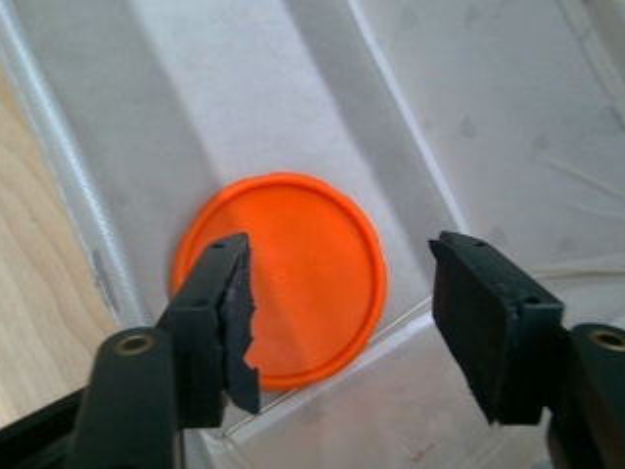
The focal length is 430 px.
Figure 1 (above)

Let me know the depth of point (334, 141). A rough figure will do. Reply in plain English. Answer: The camera sees point (334, 141) at a depth of 0.36 m.
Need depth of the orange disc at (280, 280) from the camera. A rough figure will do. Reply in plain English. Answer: The camera sees the orange disc at (280, 280) at a depth of 0.31 m.
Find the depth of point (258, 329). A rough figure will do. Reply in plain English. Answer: From the viewpoint of this photo, point (258, 329) is 0.30 m away.
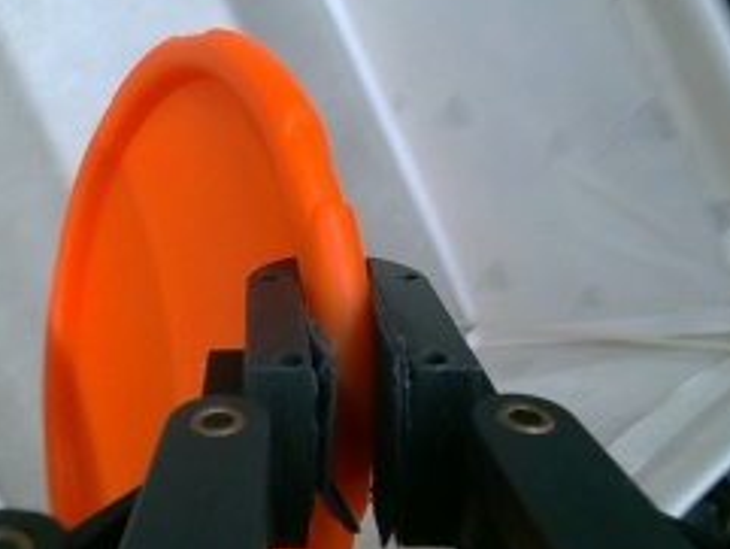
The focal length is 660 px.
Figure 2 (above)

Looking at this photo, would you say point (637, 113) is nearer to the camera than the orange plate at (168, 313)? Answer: no
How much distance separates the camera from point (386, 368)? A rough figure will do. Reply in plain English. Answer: Point (386, 368) appears at a camera distance of 0.08 m.
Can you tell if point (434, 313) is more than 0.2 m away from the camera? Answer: no
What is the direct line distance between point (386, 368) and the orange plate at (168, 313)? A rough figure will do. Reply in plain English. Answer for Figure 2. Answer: The distance from point (386, 368) to the orange plate at (168, 313) is 0.12 m.
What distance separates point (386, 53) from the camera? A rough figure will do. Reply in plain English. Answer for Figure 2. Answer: In camera coordinates, point (386, 53) has a depth of 0.37 m.
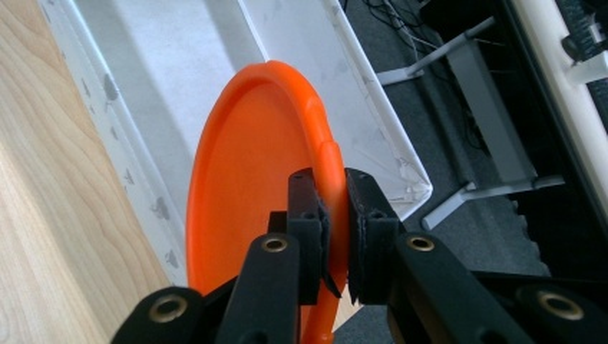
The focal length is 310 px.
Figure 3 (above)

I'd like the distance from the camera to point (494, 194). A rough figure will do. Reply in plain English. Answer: The distance from the camera to point (494, 194) is 1.58 m.
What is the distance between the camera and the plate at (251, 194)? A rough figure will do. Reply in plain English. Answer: From where the picture was taken, the plate at (251, 194) is about 0.20 m away.
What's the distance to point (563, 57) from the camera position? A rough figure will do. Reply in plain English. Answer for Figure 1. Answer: Relative to the camera, point (563, 57) sits at a depth of 0.26 m.
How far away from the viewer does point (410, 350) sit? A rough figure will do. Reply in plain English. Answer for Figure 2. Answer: Point (410, 350) sits 0.08 m from the camera.
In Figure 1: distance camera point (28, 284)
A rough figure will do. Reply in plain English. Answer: Relative to the camera, point (28, 284) sits at a depth of 0.26 m.
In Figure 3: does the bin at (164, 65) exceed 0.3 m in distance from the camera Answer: yes
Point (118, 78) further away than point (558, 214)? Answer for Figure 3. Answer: no
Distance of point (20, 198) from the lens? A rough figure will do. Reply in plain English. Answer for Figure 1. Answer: Point (20, 198) appears at a camera distance of 0.27 m.
